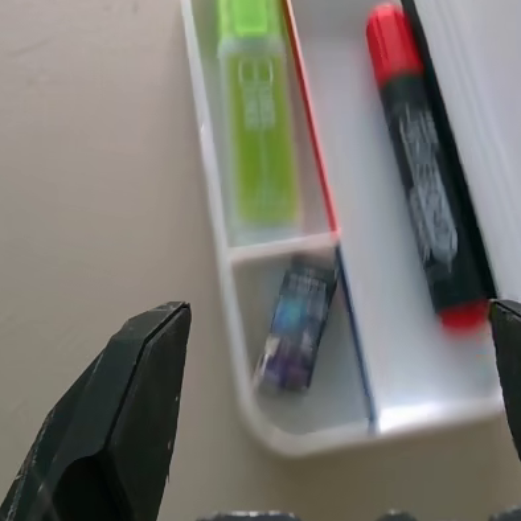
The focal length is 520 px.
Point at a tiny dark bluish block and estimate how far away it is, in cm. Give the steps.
Position in the image: (296, 323)
Edges: (280, 390), (315, 261)
Size in the image = sqrt((315 - 280)**2 + (390 - 261)**2) = 134 px
Real size ~ 4.3 cm
Distance = focal length * real size / size in the image = 520 * 4.3 / 134 = 16.7 cm
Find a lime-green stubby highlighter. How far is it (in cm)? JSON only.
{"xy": [255, 120], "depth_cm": 18.1}
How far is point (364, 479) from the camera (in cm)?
16.4
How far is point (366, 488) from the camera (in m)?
0.16
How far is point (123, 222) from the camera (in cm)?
18.5
